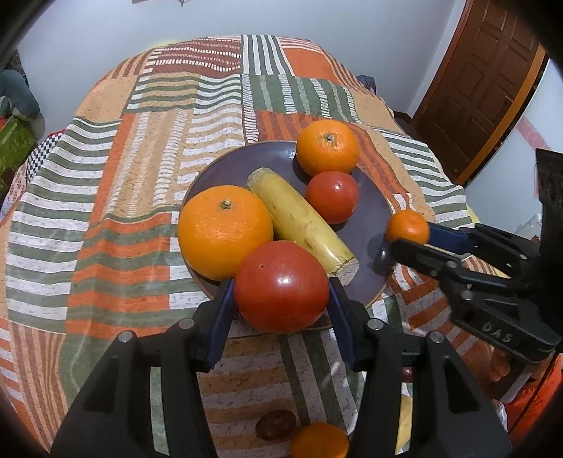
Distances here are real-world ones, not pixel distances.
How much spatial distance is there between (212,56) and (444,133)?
78.53 inches

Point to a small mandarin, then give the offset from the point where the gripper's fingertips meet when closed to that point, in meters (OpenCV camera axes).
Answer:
[408,226], offset (0.089, -0.036, 0.004)

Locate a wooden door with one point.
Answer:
(482,81)

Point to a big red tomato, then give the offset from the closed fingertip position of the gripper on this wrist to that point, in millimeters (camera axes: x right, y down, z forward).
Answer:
(282, 285), offset (0, -9, -38)

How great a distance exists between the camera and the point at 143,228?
6.51 inches

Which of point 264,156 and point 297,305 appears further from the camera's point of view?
point 264,156

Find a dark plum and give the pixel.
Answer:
(275,425)

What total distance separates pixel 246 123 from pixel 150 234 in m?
0.18

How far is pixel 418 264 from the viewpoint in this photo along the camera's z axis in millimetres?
116

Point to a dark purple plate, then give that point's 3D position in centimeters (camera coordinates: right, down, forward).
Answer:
(373,211), at (8.9, -1.5, 19.9)

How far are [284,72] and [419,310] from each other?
44.6 centimetres

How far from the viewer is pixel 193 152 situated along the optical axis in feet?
0.73

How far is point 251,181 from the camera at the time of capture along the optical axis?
0.17m

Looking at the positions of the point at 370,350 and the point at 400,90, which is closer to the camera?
the point at 370,350

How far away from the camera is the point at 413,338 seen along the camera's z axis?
0.06 metres

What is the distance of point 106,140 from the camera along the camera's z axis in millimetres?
207

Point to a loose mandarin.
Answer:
(318, 442)

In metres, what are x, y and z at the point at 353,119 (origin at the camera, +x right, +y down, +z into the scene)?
(0.130, -0.197, 0.347)

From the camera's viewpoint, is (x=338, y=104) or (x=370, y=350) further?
(x=338, y=104)

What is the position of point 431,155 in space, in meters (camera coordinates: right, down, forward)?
(0.298, -0.144, 0.340)

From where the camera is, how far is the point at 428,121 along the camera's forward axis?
151.6 centimetres

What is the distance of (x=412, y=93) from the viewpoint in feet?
4.93

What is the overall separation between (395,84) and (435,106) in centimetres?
43.8
